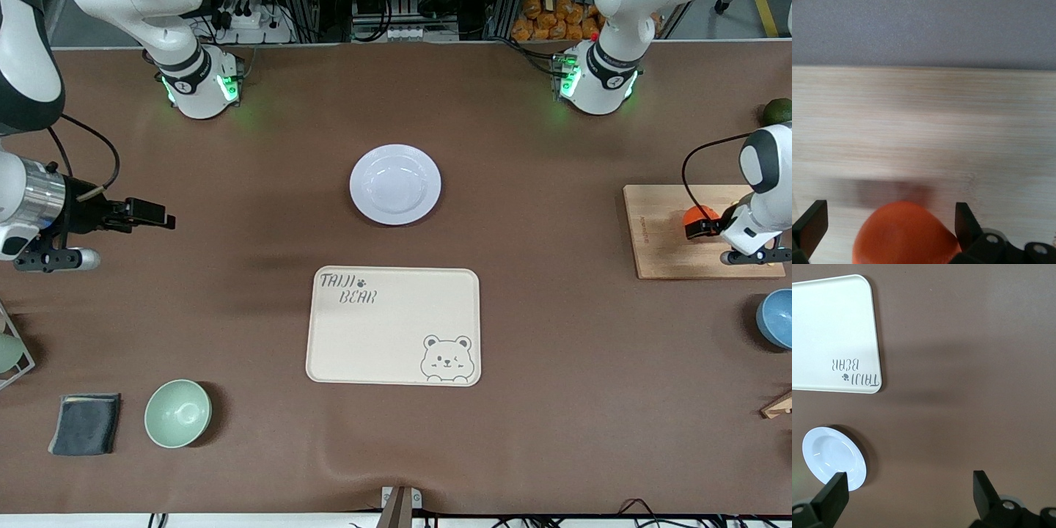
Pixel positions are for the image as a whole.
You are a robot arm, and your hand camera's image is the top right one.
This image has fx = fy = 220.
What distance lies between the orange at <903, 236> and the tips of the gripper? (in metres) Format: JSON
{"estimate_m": 0.038}
